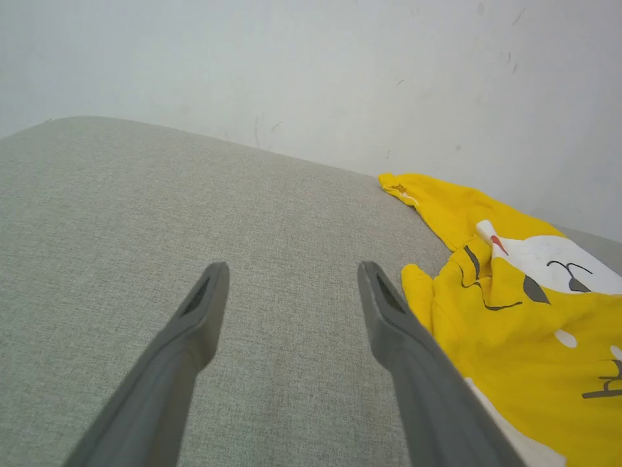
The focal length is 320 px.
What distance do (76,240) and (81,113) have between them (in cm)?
53.5

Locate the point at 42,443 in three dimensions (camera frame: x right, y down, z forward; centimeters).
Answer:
(-12.9, 10.1, 14.7)

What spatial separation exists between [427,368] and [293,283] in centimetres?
18.1

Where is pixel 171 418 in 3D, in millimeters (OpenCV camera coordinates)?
(-28, 37, 64)

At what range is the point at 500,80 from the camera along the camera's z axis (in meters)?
0.55

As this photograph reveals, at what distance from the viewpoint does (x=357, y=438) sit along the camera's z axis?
0.18 metres

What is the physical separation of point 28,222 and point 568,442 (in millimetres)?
407

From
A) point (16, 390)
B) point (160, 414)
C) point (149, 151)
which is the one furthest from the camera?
point (149, 151)

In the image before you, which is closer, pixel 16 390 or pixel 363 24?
pixel 16 390

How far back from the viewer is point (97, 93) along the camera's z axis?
1.944ft

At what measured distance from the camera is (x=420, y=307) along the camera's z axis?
233mm

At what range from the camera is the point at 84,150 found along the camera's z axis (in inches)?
13.93

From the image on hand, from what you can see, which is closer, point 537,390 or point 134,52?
point 537,390

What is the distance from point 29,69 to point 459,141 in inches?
32.59

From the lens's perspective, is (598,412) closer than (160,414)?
No

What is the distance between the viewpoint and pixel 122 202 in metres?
0.28

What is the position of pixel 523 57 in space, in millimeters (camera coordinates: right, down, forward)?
(354, -293, 523)

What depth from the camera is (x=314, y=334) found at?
216 millimetres

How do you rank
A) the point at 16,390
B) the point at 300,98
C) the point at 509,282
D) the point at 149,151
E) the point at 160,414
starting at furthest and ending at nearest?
the point at 300,98 > the point at 149,151 > the point at 509,282 > the point at 16,390 > the point at 160,414

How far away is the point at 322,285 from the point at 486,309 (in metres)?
0.13

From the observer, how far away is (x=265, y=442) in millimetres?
169

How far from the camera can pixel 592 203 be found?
2.200 feet

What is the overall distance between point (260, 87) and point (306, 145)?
0.444 feet
